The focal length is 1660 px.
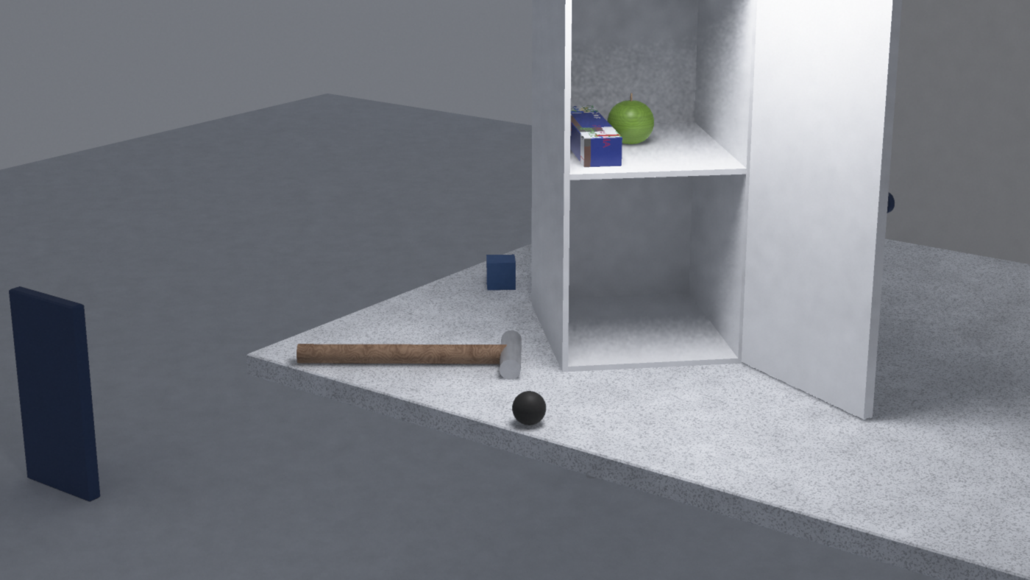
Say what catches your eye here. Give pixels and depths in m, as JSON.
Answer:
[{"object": "ball", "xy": [529, 408], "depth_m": 1.902}, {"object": "box", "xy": [594, 138], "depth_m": 2.033}]

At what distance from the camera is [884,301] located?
2356mm

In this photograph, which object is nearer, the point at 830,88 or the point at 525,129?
the point at 830,88

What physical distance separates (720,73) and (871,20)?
13.78 inches

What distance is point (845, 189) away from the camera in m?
1.90

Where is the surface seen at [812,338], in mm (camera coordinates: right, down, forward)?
(357, 58, 1988)

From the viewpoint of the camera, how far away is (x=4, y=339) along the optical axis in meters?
4.93

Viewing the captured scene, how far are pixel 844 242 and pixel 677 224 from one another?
0.45 meters

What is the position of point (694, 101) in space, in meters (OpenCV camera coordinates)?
(0.247, -0.260, 2.285)

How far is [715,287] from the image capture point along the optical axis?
7.268ft

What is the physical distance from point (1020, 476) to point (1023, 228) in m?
3.71

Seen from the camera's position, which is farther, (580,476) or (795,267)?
(580,476)

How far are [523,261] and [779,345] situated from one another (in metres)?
0.60

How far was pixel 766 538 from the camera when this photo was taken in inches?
144.95

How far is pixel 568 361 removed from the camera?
2104mm

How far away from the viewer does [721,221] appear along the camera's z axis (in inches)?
85.42

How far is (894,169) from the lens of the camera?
5.78 meters

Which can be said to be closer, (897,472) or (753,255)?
(897,472)
